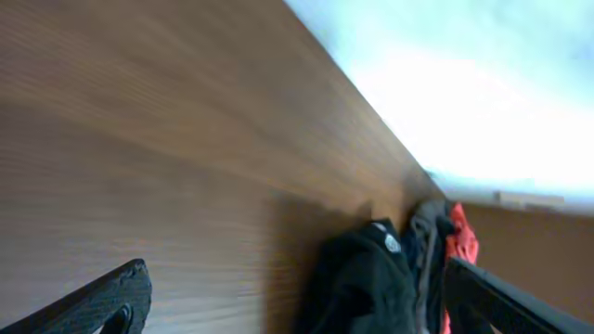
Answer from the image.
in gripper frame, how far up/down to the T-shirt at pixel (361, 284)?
15.1 centimeters down
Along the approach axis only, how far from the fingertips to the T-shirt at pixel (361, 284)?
13.5 centimeters
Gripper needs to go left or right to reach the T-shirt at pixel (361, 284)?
Right
